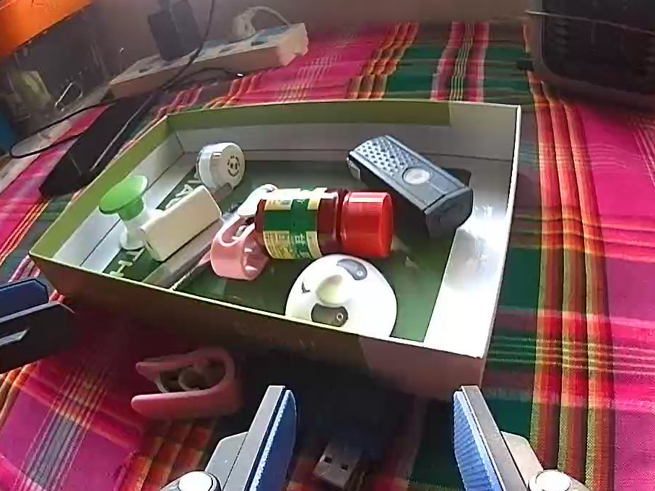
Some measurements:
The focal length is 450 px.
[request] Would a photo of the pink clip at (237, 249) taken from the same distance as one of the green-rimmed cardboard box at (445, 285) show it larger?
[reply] no
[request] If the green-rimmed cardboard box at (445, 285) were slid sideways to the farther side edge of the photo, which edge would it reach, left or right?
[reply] left
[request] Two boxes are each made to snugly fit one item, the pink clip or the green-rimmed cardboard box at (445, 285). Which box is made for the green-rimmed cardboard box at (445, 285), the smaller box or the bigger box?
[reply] the bigger box
